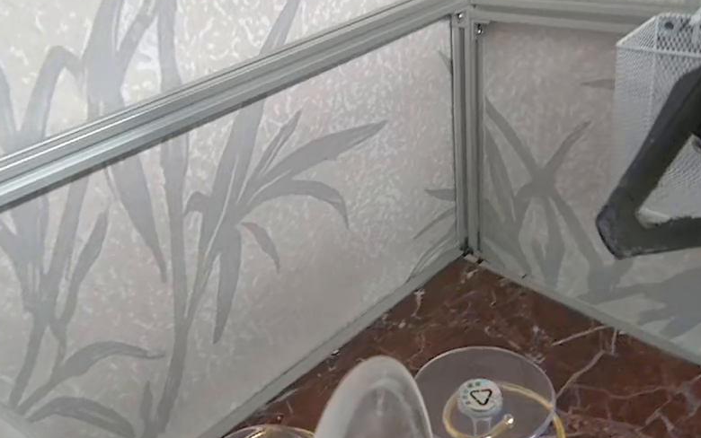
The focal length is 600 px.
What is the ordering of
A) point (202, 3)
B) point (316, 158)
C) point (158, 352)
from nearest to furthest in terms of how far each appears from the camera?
point (202, 3), point (158, 352), point (316, 158)

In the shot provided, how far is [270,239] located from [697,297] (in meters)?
0.55

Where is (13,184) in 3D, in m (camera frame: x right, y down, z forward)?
(-0.290, -0.028, 0.496)

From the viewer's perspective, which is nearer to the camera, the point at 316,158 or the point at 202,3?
the point at 202,3

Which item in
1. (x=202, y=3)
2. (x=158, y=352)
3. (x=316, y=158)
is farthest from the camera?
(x=316, y=158)

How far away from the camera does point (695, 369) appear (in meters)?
0.76

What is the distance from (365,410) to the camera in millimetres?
112

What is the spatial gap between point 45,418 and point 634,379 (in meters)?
0.67

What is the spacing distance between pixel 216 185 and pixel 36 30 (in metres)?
0.24

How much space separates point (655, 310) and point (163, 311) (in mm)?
659

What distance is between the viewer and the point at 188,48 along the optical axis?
61.2 centimetres

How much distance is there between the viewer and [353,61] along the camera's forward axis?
2.540 feet

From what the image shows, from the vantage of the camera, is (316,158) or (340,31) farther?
(316,158)

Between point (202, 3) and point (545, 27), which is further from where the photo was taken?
point (545, 27)

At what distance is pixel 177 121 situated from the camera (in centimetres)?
57.7

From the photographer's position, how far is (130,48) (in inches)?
22.35

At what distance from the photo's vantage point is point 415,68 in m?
0.86

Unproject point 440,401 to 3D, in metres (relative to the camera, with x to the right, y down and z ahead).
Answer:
(0.045, 0.088, 0.317)

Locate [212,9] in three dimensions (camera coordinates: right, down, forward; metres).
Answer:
(-0.146, -0.204, 0.616)

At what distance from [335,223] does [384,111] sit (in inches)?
6.32

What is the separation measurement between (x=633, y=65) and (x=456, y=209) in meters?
0.42

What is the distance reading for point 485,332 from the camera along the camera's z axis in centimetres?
84.3

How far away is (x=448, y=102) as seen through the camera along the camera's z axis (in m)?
0.93
